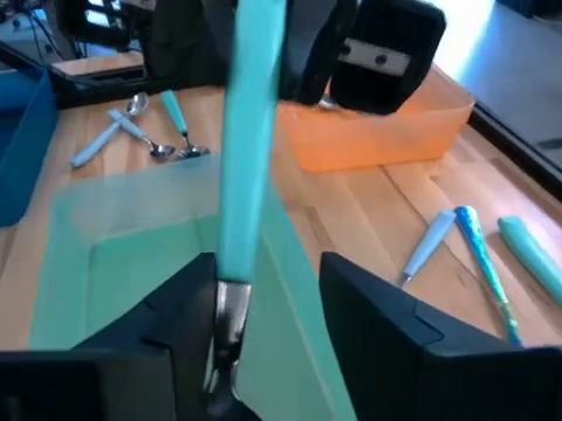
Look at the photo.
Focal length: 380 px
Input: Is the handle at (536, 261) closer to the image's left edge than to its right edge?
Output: No.
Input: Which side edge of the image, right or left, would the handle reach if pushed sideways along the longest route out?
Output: Left.
